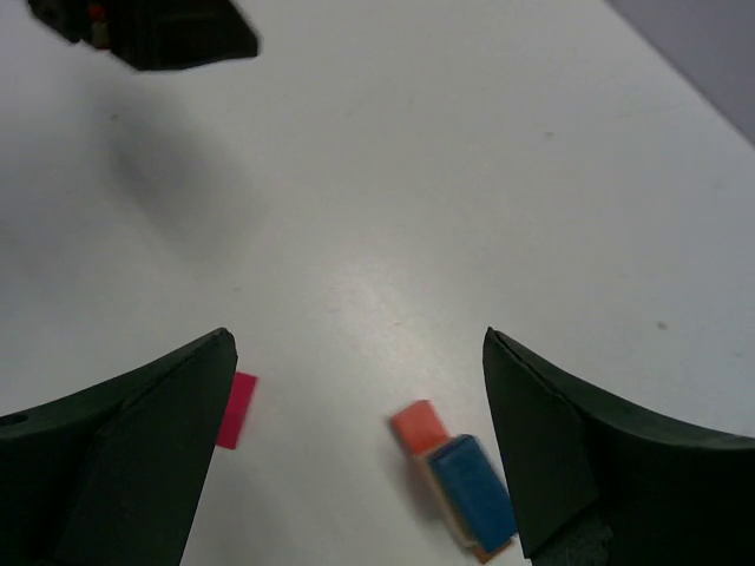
**Question:** Please state whether the magenta-red block near [244, 382] is down or up from the dark blue block near [473, 486] in the image frame.
**Answer:** Up.

**Question:** Which way must the magenta-red block near [244, 382] move to reach the dark blue block near [473, 486], left or right?
**Answer:** Right.

